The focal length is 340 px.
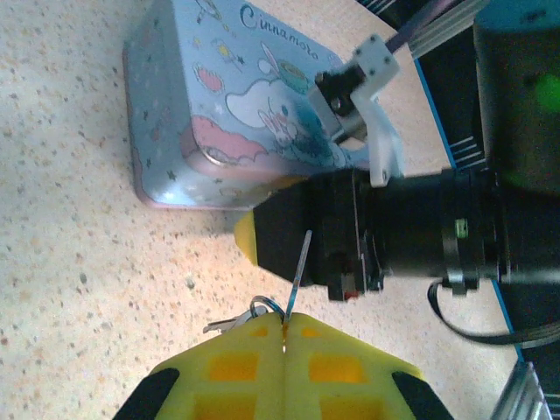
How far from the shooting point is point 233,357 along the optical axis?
2.80 inches

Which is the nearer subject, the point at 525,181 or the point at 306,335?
the point at 306,335

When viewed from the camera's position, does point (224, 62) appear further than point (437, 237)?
Yes

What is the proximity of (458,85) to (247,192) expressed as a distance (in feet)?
2.395

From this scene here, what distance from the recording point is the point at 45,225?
0.177 m

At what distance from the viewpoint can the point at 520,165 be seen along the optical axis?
122mm

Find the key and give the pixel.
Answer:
[301,262]

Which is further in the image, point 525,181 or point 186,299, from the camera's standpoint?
point 186,299

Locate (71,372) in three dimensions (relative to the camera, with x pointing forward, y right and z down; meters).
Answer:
(0.166, -0.103, 0.080)

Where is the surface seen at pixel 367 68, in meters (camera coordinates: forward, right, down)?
(0.179, 0.046, -0.074)

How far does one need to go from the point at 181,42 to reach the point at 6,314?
0.158 metres

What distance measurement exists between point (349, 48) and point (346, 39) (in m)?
0.015

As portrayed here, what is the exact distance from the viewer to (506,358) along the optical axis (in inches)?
23.36

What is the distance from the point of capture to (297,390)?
0.058m

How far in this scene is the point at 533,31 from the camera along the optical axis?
0.094 metres

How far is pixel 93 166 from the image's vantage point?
7.99 inches

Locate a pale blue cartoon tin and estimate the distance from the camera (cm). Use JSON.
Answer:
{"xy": [201, 105], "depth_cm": 17.7}

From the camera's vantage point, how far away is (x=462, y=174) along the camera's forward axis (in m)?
0.161

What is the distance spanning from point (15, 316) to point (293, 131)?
0.180 metres
